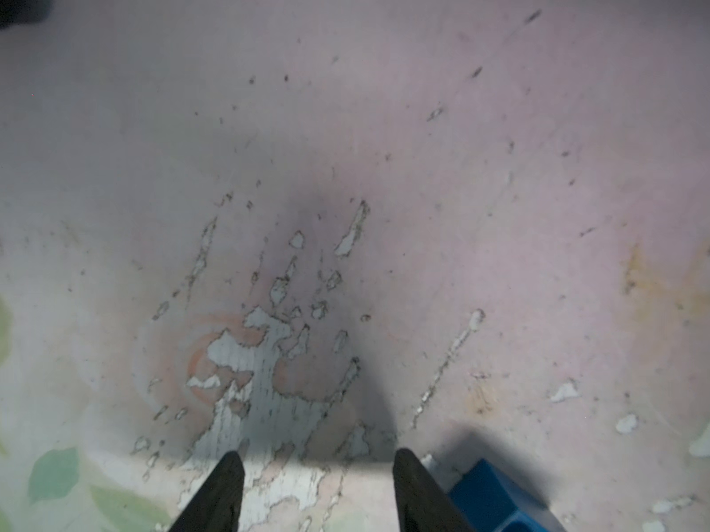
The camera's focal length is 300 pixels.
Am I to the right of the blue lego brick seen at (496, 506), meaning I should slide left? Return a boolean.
False
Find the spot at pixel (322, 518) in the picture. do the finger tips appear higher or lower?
Higher
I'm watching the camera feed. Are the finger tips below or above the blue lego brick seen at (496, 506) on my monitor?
Above
